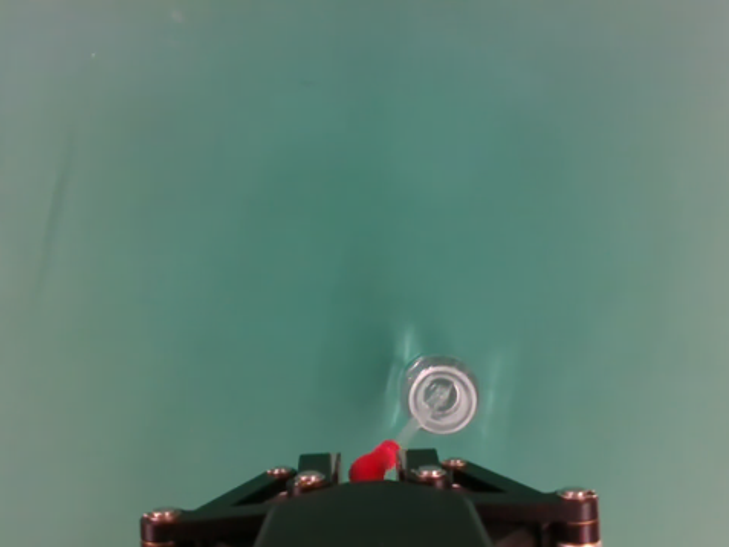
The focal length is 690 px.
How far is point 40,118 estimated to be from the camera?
48.0 centimetres

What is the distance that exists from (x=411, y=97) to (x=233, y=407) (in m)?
0.24

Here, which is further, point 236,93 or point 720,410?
point 236,93

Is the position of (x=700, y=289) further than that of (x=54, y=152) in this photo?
No

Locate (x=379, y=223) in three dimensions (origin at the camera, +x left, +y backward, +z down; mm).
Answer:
(-10, -457, -33)

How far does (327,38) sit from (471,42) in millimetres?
97

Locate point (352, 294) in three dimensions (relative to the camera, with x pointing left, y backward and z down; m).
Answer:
(0.008, -0.454, 0.014)

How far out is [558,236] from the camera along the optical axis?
44.8 centimetres

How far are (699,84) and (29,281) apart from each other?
0.46m

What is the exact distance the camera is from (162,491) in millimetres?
451

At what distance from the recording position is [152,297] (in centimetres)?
46.3

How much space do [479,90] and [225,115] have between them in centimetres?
17.1

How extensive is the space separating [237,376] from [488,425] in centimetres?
16.6

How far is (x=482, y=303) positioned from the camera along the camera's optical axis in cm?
44.8

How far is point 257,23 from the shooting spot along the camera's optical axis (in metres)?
0.47

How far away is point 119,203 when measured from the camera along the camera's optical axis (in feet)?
1.54

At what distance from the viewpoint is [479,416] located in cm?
44.2

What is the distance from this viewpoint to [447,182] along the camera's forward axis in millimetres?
456

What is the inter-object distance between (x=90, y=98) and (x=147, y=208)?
0.09 m

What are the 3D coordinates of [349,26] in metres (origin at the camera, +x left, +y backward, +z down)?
(0.010, -0.470, -0.167)
